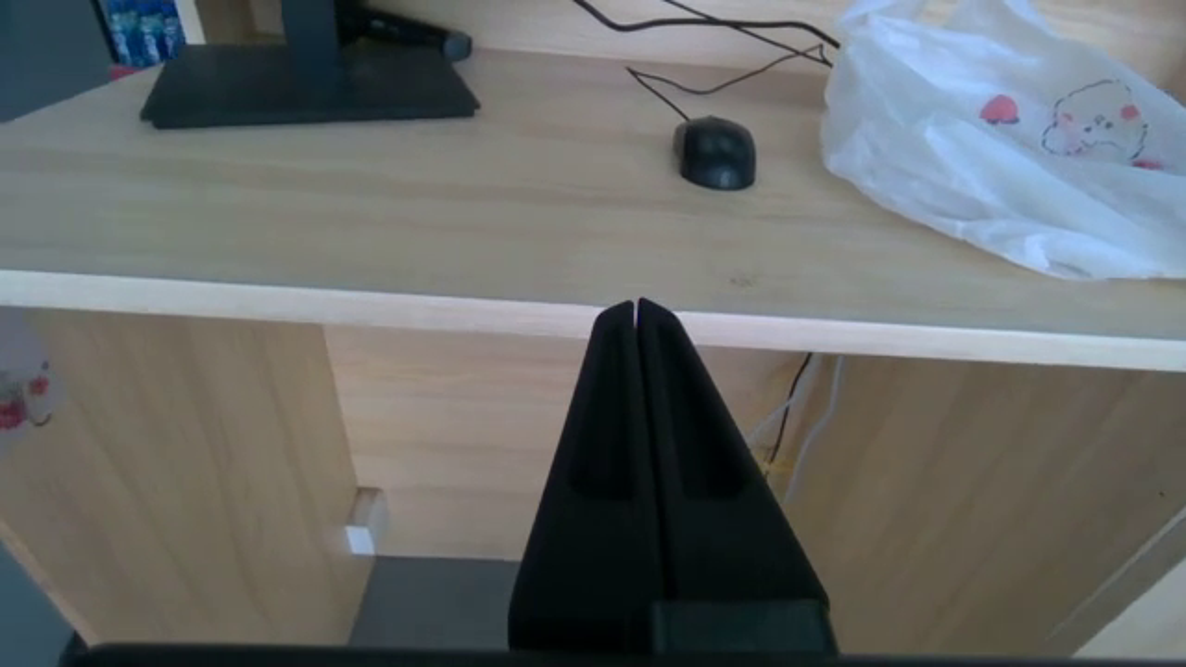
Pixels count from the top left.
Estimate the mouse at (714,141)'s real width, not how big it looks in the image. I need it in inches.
about 2.1 in
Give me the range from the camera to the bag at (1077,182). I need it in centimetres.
about 30.9 cm
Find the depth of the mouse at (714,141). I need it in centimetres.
about 39.8 cm
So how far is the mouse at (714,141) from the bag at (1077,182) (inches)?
about 8.0 in
